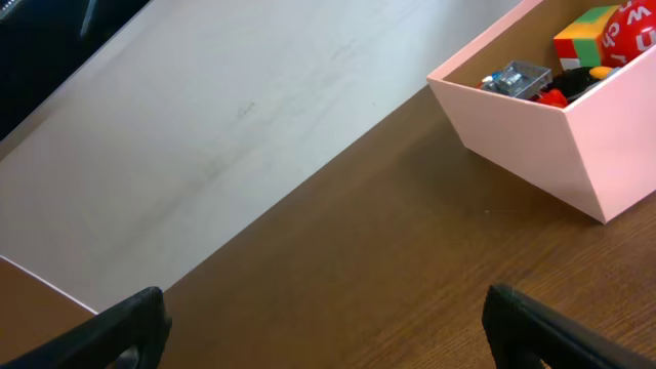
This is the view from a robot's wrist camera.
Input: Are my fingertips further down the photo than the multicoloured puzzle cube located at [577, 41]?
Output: yes
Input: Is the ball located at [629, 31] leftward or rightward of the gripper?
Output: right
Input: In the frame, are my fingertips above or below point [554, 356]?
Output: above
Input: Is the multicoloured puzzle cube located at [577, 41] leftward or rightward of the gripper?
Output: right
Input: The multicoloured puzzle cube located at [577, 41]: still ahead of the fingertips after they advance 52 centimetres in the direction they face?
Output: no
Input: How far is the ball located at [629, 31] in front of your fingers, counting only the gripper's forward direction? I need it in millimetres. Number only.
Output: 237
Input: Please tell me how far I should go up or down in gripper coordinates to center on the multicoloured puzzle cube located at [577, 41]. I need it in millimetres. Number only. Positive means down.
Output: -57
